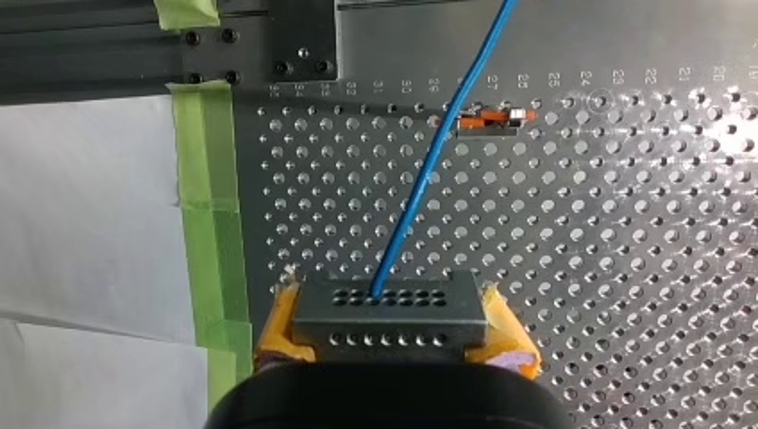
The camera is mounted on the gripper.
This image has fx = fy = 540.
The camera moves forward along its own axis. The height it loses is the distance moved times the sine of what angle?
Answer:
74°
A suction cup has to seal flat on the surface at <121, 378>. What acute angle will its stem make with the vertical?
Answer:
5°
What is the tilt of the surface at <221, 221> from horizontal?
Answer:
0°
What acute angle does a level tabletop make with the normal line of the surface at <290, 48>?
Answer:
88°
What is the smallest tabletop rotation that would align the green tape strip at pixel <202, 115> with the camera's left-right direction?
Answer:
88°
